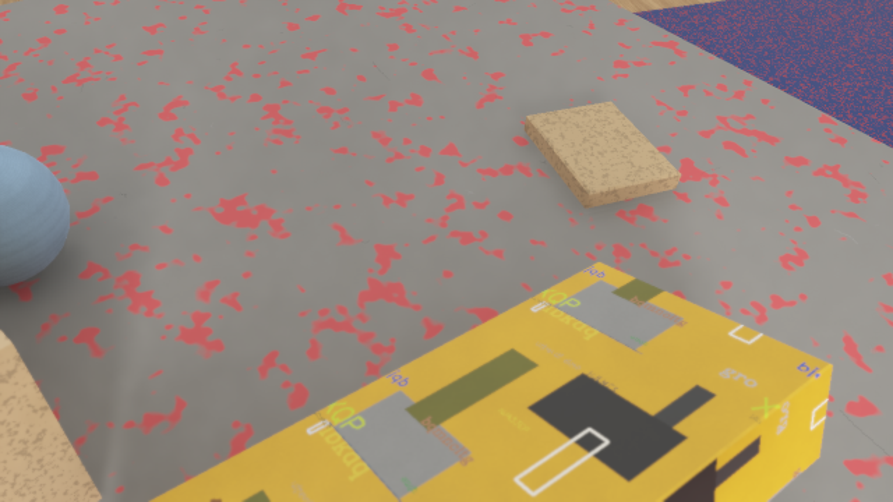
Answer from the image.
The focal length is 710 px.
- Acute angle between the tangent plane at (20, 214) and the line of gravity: 28 deg
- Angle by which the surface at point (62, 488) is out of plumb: 0 deg
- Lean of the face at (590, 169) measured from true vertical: 90 deg
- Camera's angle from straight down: 45 deg
